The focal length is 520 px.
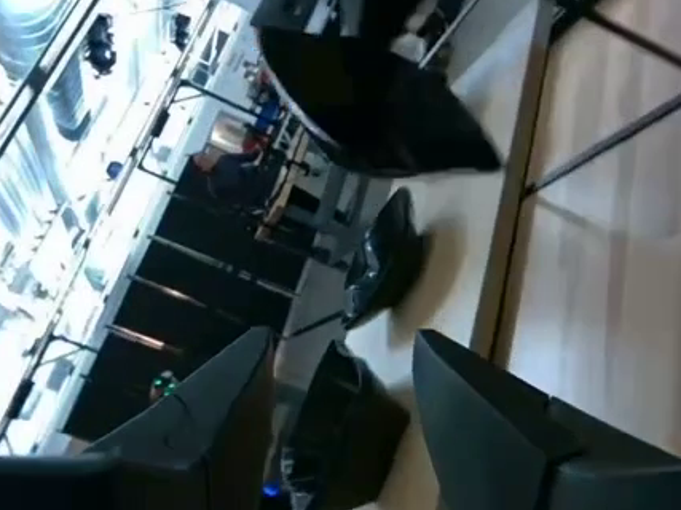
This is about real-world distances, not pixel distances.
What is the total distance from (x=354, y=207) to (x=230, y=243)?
1.036 m

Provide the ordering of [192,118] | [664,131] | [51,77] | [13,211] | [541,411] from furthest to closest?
1. [192,118]
2. [13,211]
3. [51,77]
4. [664,131]
5. [541,411]

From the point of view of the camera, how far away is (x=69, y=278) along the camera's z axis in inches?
142.98

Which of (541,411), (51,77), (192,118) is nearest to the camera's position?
(541,411)

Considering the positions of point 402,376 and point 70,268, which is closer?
point 402,376

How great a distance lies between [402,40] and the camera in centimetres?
23.6

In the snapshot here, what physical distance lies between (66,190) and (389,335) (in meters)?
3.916

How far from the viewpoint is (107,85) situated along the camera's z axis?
3690 mm

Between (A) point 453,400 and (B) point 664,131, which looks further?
(B) point 664,131

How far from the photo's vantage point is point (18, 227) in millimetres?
3375

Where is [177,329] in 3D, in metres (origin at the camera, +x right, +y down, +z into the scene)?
(-1.234, 0.562, 3.826)

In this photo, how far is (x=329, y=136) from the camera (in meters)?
0.198

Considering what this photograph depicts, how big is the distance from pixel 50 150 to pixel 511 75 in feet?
12.398

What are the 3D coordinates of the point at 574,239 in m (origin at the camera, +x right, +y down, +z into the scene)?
(0.203, -0.013, 0.464)

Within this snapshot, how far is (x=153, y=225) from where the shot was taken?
386.7 cm

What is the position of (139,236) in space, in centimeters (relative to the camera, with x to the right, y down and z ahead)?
(-152.5, -13.8, 382.2)

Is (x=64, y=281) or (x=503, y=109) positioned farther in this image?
(x=64, y=281)

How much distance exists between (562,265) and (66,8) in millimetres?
3363

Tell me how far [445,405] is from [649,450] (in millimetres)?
32

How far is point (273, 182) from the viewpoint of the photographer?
13.072ft

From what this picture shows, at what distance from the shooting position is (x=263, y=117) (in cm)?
407.3

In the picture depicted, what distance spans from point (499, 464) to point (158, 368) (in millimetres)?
3944

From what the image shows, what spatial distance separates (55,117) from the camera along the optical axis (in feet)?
11.038
